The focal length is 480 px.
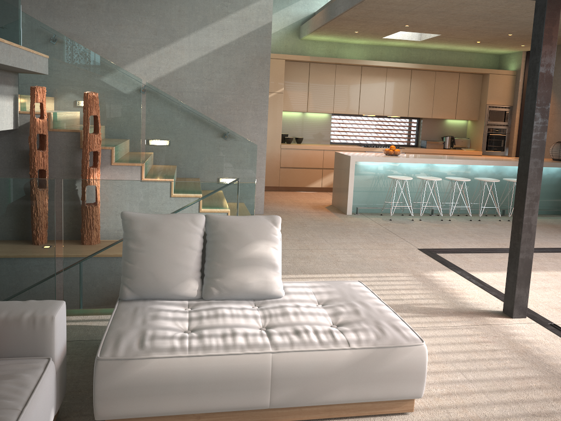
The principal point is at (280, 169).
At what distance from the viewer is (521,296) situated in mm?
3744

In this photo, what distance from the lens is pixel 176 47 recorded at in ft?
21.7

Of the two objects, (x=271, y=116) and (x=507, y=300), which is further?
(x=271, y=116)

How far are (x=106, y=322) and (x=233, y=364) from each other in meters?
1.51

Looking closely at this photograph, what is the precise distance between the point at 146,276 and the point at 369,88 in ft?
25.0

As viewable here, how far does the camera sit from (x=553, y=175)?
815 centimetres

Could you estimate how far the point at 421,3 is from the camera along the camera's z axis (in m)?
6.09

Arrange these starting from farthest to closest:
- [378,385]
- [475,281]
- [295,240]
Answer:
[295,240] → [475,281] → [378,385]

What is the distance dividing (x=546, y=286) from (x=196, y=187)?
11.4 feet

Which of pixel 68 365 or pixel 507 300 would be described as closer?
pixel 68 365

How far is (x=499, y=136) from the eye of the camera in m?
9.97

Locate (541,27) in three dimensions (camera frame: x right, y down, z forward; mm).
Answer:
(1898, -1035, 3527)

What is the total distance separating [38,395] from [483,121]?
969 cm

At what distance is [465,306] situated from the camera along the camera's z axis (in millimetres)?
3950

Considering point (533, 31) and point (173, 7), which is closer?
point (533, 31)

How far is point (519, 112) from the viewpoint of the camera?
32.3 ft

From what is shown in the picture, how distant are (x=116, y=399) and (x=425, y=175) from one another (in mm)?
6425

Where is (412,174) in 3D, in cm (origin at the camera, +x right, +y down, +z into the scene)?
(209, 7, 768)

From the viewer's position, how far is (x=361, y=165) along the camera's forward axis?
751 cm

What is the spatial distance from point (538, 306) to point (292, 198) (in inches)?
196

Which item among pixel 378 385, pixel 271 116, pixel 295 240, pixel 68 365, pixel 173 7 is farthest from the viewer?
pixel 271 116

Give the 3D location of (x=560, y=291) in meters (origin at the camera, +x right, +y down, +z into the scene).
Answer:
(2.58, 1.13, 4.47)

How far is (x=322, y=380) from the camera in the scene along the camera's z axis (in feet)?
7.56
